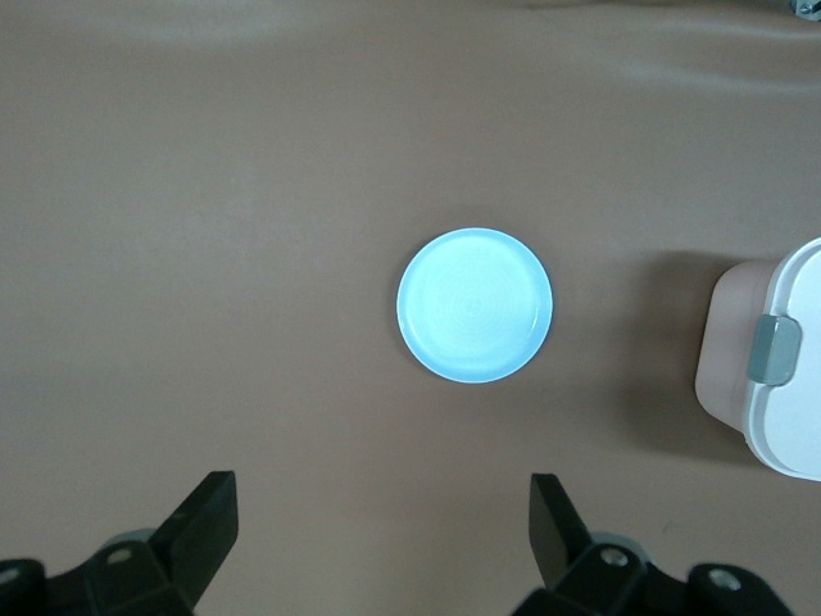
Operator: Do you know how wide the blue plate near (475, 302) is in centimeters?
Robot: 18.8
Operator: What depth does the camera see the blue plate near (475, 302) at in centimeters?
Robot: 60.9
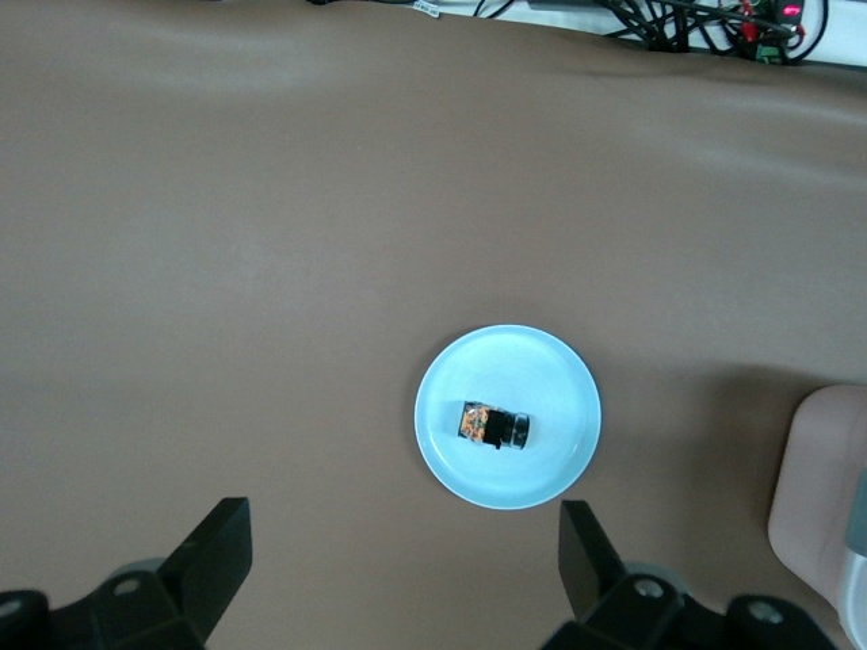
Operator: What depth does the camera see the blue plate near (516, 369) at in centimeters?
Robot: 53.8
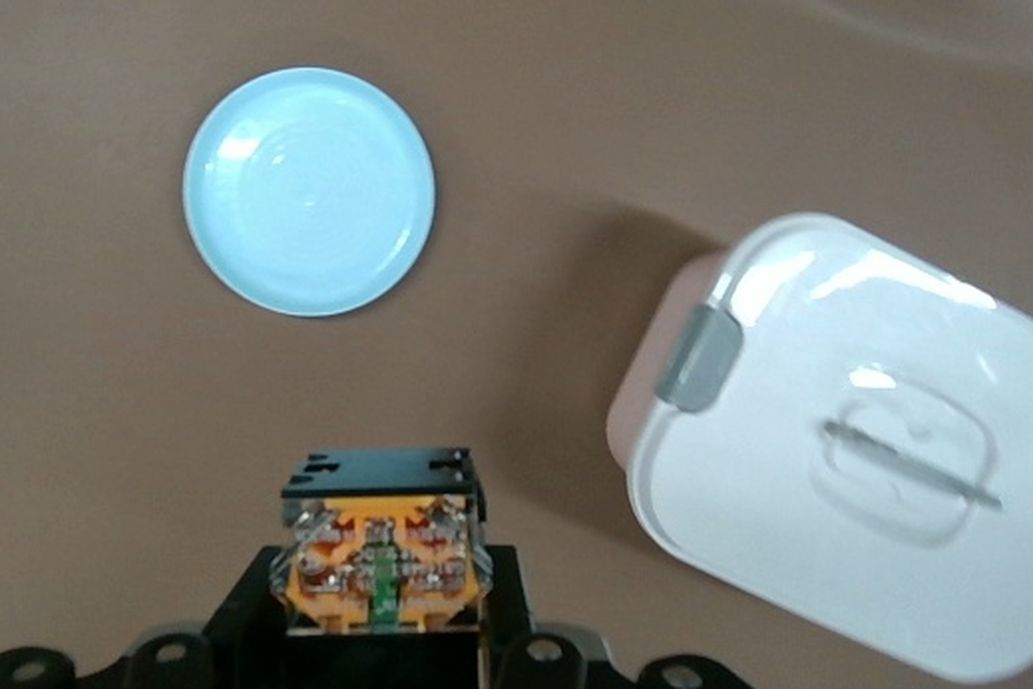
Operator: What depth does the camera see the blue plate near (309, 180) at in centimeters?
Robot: 59.4
